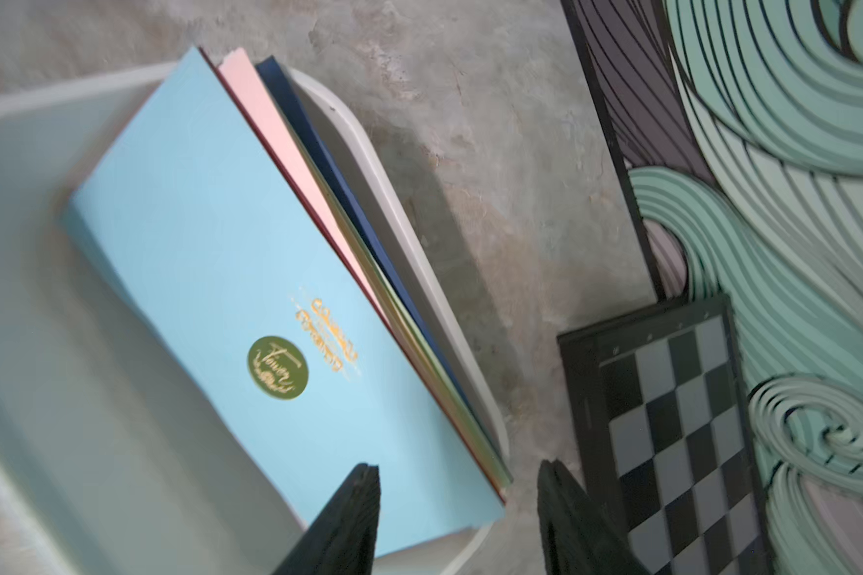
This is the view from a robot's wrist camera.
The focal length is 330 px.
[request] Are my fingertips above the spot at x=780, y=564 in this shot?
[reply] Yes.
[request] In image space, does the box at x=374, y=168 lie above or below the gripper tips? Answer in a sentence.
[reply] The box at x=374, y=168 appears above the gripper tips in the picture.
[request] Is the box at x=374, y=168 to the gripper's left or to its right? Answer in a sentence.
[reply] In the photo, the box at x=374, y=168 is found to the left of the gripper.
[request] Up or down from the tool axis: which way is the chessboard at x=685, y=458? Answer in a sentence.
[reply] In the gripper's frame, the vertical direction toward the chessboard at x=685, y=458 is down.
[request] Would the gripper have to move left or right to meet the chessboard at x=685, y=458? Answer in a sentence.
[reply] With the gripper as reference, the chessboard at x=685, y=458 sits to the right.
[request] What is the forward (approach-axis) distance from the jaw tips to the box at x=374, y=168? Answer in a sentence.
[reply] Measured along the approach axis, the fingertips are short of the box at x=374, y=168 by 0.094 meters.
